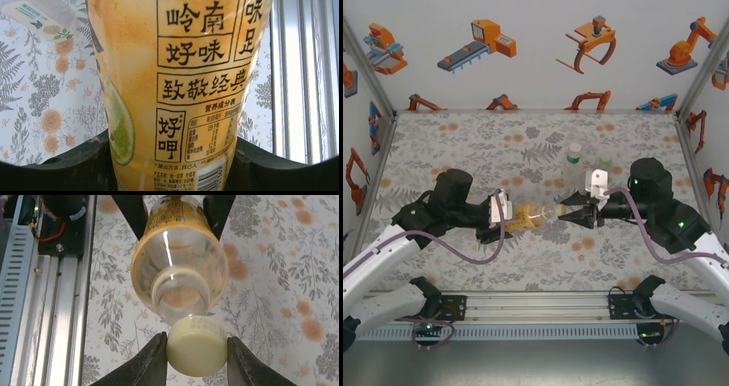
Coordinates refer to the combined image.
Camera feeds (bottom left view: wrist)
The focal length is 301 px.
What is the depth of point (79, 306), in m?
0.47
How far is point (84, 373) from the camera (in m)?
0.43
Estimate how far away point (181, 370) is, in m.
0.14
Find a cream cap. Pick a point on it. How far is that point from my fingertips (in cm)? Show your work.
Where the fingertips would meet: at (197, 342), depth: about 14.9 cm
Cream cap: at (196, 345), depth: about 13.8 cm
Forward = object depth - fingertip depth = 13.8 - 14.9 = -1.1 cm
Right of the fingertips: about -0.1 cm
Down from the fingertips: about 0.0 cm
Straight-line distance = sqrt(forward^2 + right^2 + down^2) = sqrt((-1.1)^2 + (-0.1)^2 + 0.0^2) = 1.1 cm
